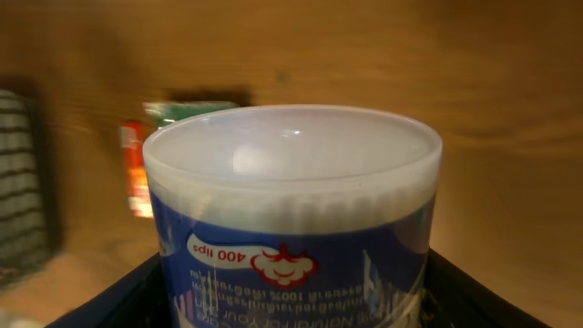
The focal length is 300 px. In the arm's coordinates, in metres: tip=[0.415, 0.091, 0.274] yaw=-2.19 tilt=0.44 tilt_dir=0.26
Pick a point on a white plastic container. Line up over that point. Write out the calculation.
White plastic container: pixel (316, 264)
Where the gripper would land: (369, 158)
Gap right in the image ≈ 0.020 m (measured in the arm's xy plane; from this camera angle, the point appears left of the landing spot)
Gap up in the image ≈ 0.027 m (measured in the arm's xy plane; from this camera angle, the point appears below the landing spot)
Image right, in the arm's axes = (cos(yaw), sin(yaw)) = (cos(-2.19), sin(-2.19)) = (-0.580, -0.814)
Image up, in the arm's axes = (-sin(yaw), cos(yaw)) = (0.814, -0.580)
Move = gap right * image right + gap up * image up = 0.020 * (-0.580, -0.814) + 0.027 * (0.814, -0.580) = (0.010, -0.032) m
New position = tip + move = (0.415, 0.091) + (0.010, -0.032) = (0.425, 0.059) m
Distance to move = sqrt(0.010^2 + (-0.032)^2) = 0.034 m
Already lined up (within 0.02 m)? 0.034 >= 0.02, so no
